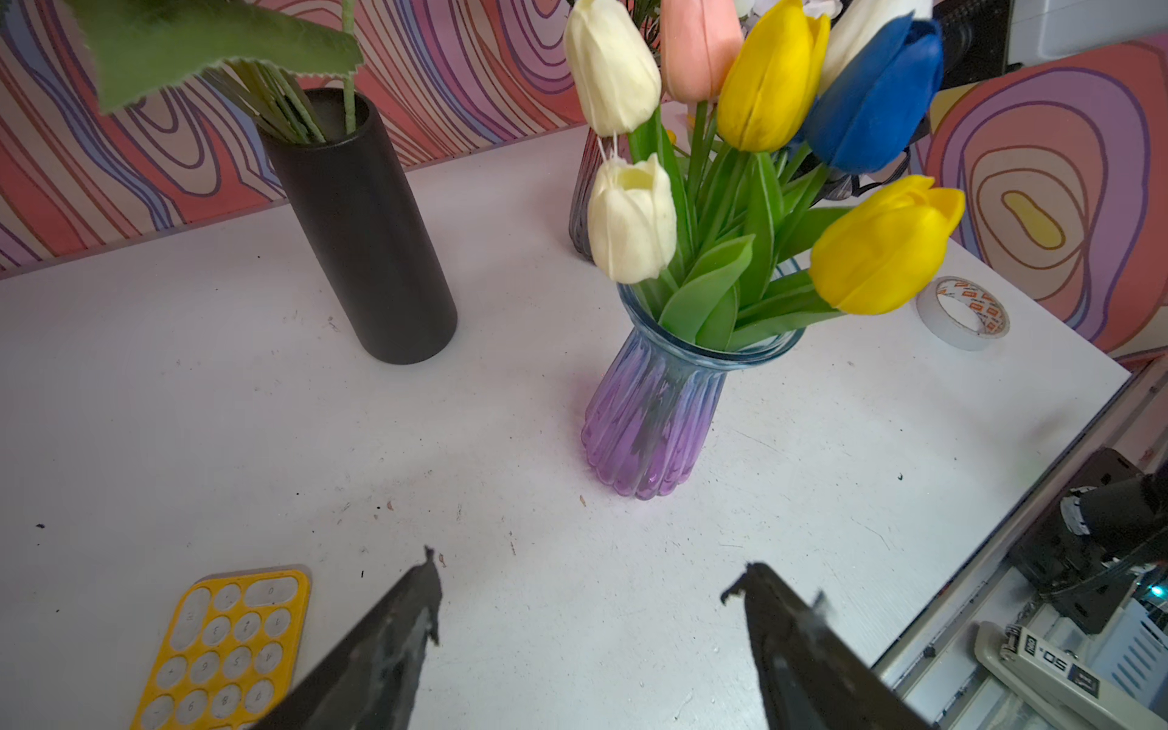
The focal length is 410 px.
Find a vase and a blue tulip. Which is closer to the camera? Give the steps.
Vase: at (342, 178), depth ≈ 26.1 cm
Blue tulip: at (861, 123), depth ≈ 13.4 cm
Compare the depths: 13.4 < 26.1
Answer: blue tulip
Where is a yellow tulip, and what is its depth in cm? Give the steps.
Pixel: (878, 254)
Edge pixels: (862, 203), (923, 288)
Size in pixels = sqrt((923 - 862)^2 + (288 - 203)^2) = 105 px
Real size ≈ 3.2 cm
Depth = focal length * real size / size in pixels = 410 * 3.2 / 105 = 12.5 cm
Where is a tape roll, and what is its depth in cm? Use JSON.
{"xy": [967, 338], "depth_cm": 47.8}
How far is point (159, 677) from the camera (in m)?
0.271
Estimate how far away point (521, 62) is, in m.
0.586
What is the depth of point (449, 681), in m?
0.288
